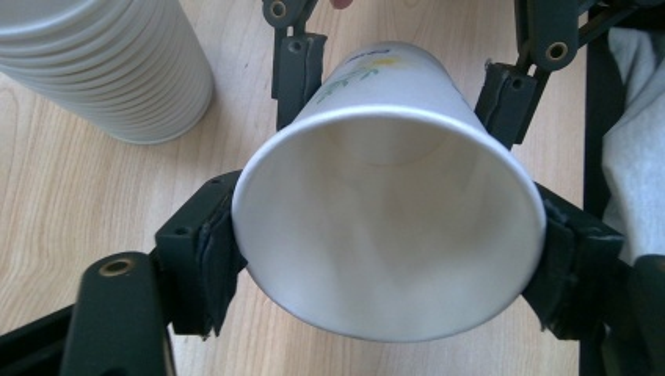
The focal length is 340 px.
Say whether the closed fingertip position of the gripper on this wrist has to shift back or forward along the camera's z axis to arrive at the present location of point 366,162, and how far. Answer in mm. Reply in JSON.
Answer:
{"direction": "forward", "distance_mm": 19}

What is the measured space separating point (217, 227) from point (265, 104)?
14.5 cm

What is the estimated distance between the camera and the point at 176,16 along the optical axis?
0.459ft

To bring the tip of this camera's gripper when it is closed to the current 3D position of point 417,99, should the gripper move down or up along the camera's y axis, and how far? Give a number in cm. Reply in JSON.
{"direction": "up", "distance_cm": 2.3}

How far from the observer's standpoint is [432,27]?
0.733 feet

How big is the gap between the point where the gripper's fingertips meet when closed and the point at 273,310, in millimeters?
102

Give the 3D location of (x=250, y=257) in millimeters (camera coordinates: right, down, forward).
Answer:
(-20, 17, 83)

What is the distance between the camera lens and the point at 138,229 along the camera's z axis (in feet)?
0.606

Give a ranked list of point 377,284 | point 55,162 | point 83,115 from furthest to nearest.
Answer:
point 55,162
point 83,115
point 377,284

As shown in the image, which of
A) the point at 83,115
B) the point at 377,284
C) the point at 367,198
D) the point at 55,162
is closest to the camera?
the point at 377,284

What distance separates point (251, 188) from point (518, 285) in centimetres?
6.4

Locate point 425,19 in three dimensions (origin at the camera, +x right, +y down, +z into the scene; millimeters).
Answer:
(62, -112, 224)

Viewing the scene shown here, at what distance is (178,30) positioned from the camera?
14.3 cm

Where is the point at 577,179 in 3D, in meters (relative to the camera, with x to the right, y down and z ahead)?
(0.157, -0.006, 0.217)

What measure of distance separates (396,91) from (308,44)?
0.039 m

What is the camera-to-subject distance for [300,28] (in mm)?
91

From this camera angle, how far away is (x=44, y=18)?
0.312 feet

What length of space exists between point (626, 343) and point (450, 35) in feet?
0.688

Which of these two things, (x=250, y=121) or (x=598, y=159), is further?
(x=598, y=159)

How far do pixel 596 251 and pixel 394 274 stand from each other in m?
0.050

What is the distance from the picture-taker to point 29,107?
0.190m

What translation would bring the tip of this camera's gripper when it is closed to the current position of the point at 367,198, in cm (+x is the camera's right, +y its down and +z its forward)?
(0.3, -0.4, 0.9)

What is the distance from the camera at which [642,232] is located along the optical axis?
19.4cm

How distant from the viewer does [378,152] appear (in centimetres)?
12.9

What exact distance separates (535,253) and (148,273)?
7.8 centimetres

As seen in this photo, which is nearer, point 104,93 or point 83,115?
point 104,93

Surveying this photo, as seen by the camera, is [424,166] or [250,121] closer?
[424,166]
